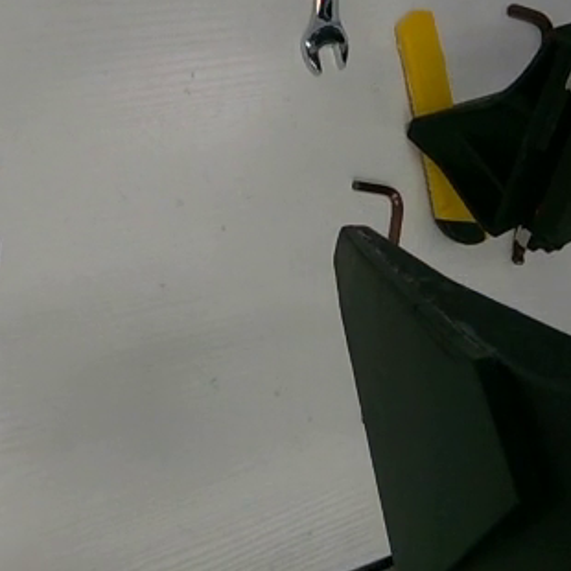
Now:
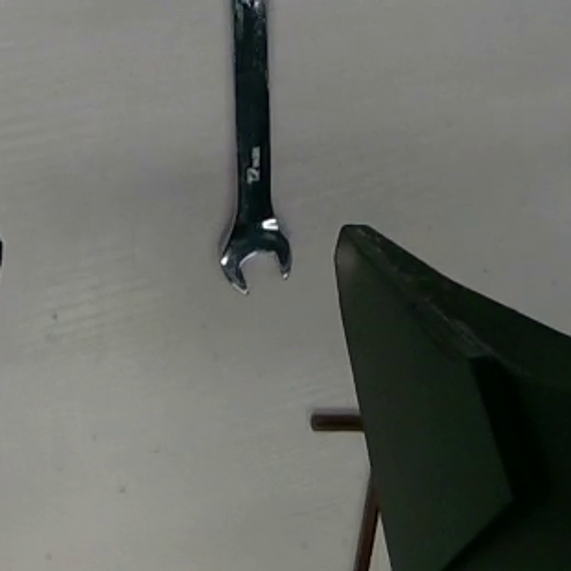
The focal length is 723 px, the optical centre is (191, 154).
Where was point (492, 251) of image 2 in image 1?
[460, 71]
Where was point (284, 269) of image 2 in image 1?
[343, 58]
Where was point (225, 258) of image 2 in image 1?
[307, 43]
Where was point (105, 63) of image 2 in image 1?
out of view
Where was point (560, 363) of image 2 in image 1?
on the gripper
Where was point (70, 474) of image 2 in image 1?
[189, 205]
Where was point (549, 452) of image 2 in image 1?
on the gripper
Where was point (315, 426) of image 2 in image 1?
[357, 185]
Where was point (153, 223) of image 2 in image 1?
[265, 11]
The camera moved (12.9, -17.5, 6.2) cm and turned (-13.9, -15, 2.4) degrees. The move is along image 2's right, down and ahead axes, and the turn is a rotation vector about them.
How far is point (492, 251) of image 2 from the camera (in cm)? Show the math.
Same point in image 1: (460, 71)
Lens distortion: small
Without the rotation = (460, 71) rotated by (13.9, 15, -2.4) degrees = (726, -164)
Shift in y = -164 − 251 = -415 px
Pixels from centre = -164 − 154 = -318 px
Depth = (focal length × move down − pixels from centre × move ahead) / shift = (723 × (-17.5) − (-318) × 6.2) / (-415) = (-12652.5 − (-1971.6)) / (-415) = -10680.9 / (-415) = 25.7 cm
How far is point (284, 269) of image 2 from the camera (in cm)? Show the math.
Same point in image 1: (343, 58)
Lens distortion: small
Without the rotation = (343, 58) rotated by (13.9, 15, -2.4) degrees = (569, -163)
Shift in y = -163 − 269 = -432 px
Pixels from centre = -163 − 154 = -317 px
Depth = (focal length × move down − pixels from centre × move ahead) / shift = (723 × (-17.5) − (-317) × 6.2) / (-432) = (-12652.5 − (-1965.4)) / (-432) = -10687.1 / (-432) = 24.7 cm
